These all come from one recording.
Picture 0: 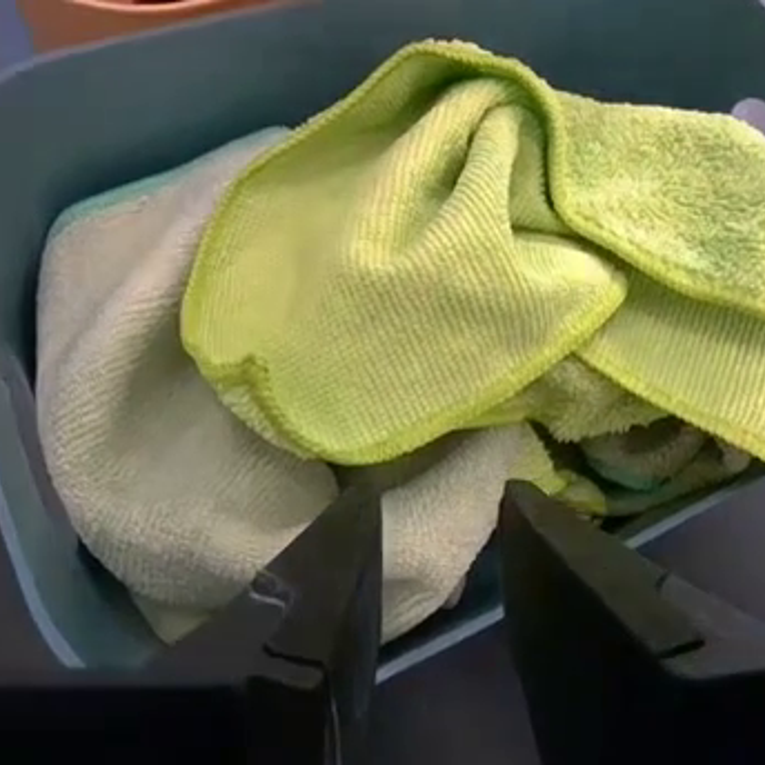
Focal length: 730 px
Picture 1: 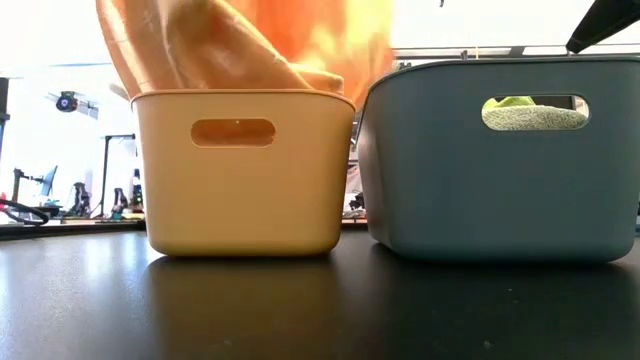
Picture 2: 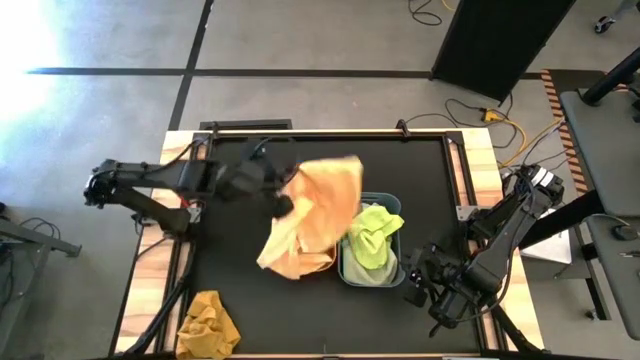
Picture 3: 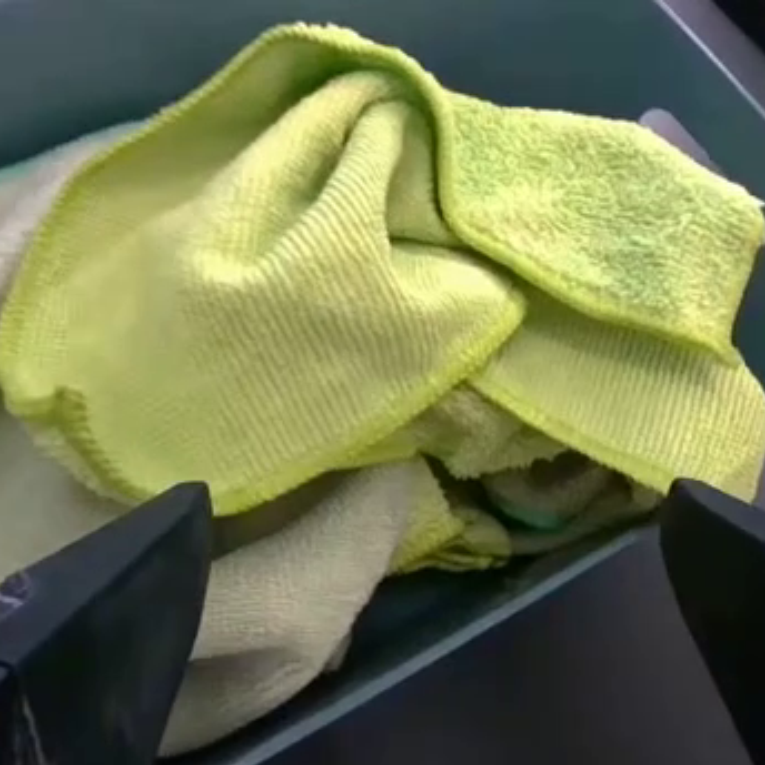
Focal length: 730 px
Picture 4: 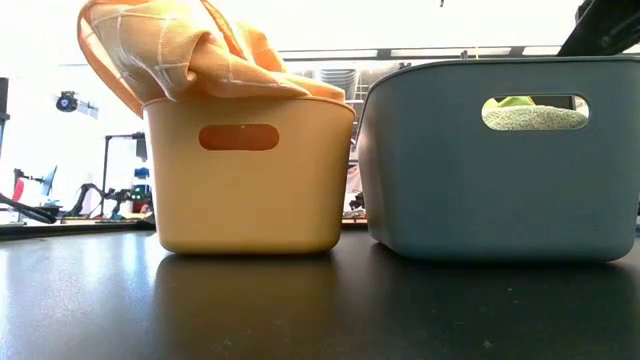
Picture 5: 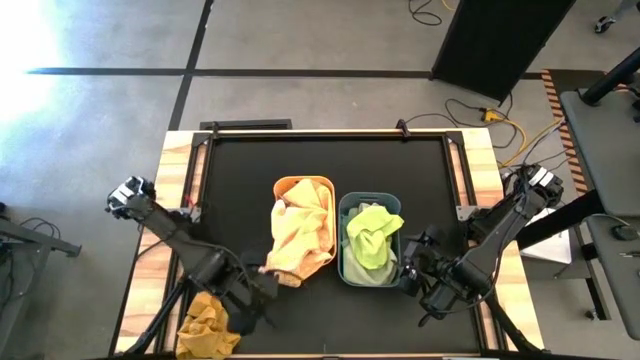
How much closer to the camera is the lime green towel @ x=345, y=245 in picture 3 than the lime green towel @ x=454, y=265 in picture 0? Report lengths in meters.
0.023 meters.

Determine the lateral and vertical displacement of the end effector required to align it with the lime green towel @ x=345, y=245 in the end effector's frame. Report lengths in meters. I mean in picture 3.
0.019 meters to the left; 0.035 meters up.

